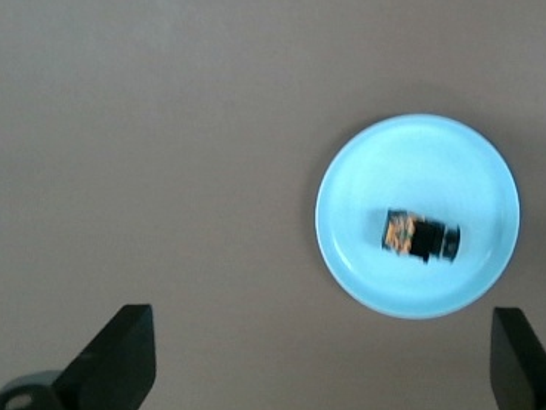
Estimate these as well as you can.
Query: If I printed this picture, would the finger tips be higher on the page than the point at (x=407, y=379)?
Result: Yes.
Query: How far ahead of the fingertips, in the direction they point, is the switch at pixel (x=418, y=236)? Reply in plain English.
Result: 34.0 cm ahead.
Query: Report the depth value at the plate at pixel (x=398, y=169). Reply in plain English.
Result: Its depth is about 53.3 cm.
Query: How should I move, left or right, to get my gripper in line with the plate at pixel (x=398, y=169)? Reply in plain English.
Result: Right, as far as I can tell.
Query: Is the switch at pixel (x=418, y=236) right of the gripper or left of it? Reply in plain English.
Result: Right, that's it.
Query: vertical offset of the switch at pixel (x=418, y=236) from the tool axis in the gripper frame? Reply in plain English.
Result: You'd move 6.9 cm down.
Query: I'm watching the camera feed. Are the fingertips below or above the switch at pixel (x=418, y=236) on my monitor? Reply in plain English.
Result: The fingertips appear below the switch at pixel (x=418, y=236) in the 2D image.
